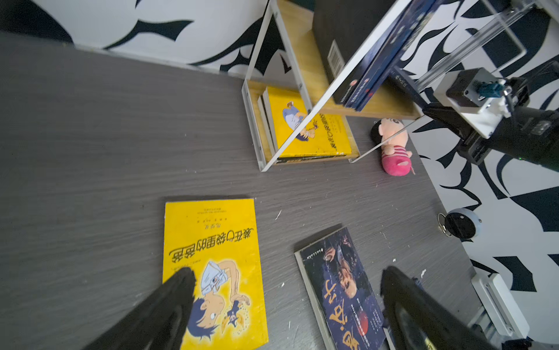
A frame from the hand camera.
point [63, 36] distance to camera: 13.8 in
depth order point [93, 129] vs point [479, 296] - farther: Point [479, 296]
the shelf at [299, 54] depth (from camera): 11.1 in
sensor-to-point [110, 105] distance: 13.1 in
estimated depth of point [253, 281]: 12.6 in
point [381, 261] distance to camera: 19.0 in
